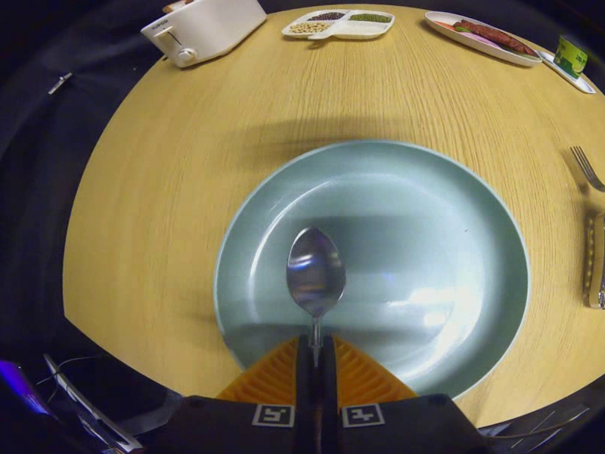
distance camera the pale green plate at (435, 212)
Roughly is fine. 16 cm.
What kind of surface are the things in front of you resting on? They are resting on a light-coloured wooden table.
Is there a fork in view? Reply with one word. Yes
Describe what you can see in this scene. Your gripper, with orange ribbed fingers, is holding a metal spoon over a large pale green dish on a light wooden table. Along the far side are a white pot-like appliance, a white divided dish with what look like beans or grains, and a white oval plate of food with a small green item beside it. A fork and part of another object are at the right edge.
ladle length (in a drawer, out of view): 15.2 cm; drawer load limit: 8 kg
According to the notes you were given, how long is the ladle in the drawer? 15.2 cm
